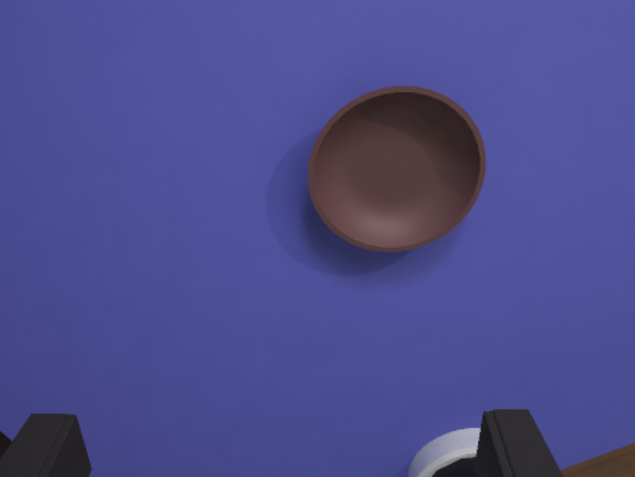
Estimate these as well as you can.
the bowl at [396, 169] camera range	34 cm.
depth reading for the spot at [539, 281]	38 cm.
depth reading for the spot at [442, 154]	33 cm.
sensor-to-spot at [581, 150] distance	34 cm.
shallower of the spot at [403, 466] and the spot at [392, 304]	The spot at [392, 304].
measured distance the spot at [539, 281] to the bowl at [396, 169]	12 cm.
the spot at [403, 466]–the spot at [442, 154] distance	25 cm.
